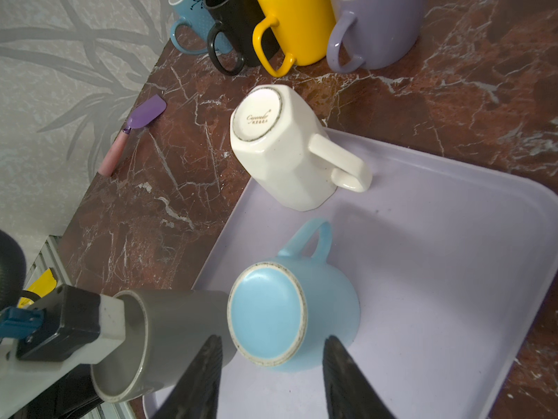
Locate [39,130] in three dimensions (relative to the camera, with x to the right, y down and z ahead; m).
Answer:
(-0.527, -0.162, 0.495)

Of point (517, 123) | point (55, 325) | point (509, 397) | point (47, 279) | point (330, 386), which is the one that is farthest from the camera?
point (47, 279)

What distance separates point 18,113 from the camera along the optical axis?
0.464 meters

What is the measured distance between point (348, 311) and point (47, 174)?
0.707 meters

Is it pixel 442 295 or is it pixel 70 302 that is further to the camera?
pixel 442 295

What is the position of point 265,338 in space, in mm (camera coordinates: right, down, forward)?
(-8, 73, 142)

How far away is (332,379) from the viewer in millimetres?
79

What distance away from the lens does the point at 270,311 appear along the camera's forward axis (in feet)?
0.479

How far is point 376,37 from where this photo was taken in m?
0.240

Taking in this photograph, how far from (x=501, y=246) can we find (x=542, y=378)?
0.081 m

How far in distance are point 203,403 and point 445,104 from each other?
0.292 metres

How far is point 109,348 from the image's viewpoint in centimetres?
15.2

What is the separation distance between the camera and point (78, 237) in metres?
0.498

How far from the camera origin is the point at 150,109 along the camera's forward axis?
18.97 inches

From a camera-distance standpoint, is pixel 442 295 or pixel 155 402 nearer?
pixel 442 295

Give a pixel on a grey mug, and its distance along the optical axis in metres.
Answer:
(175,326), 0.193 metres

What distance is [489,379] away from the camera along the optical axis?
0.547 ft

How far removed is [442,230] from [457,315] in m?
0.063
